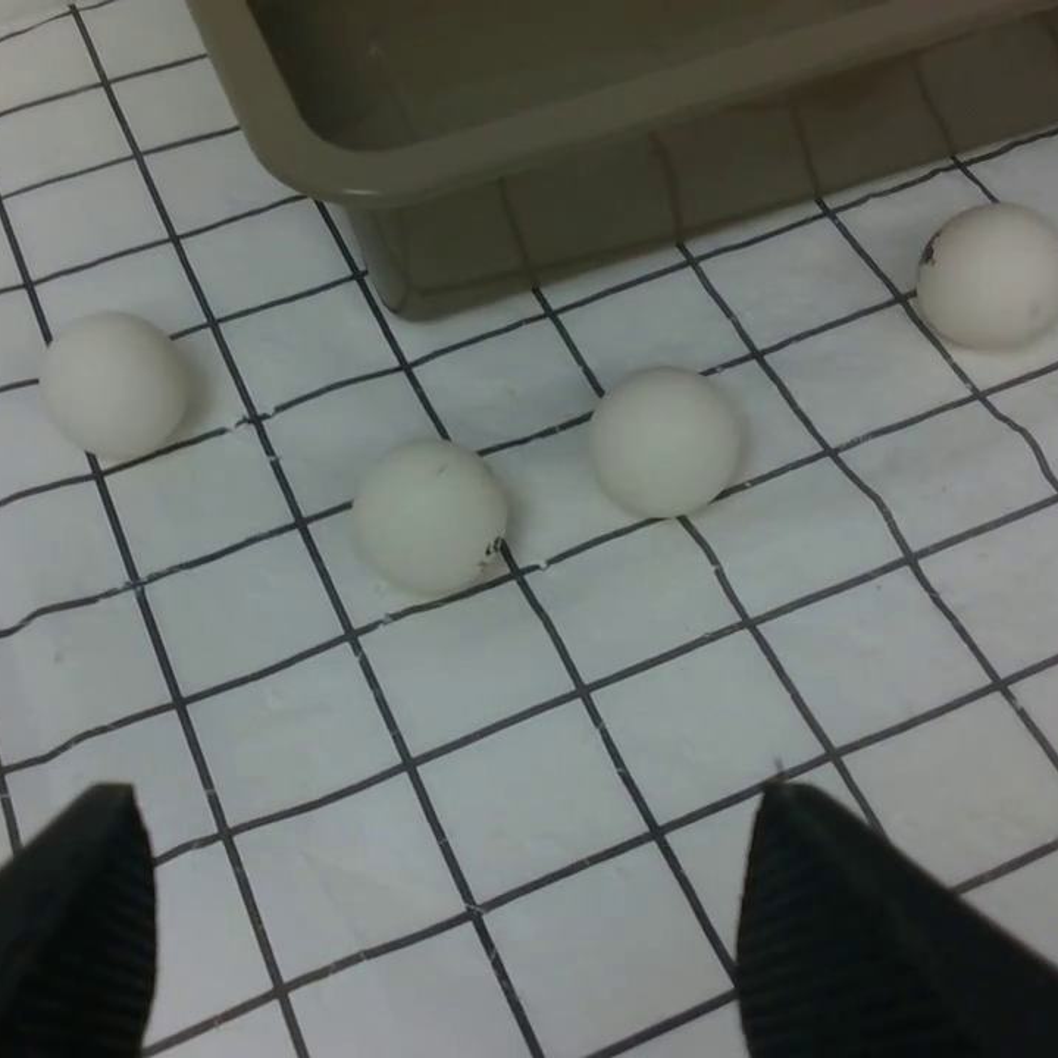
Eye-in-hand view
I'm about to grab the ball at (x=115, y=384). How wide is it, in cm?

around 4 cm

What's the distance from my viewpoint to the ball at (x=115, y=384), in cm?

around 36 cm

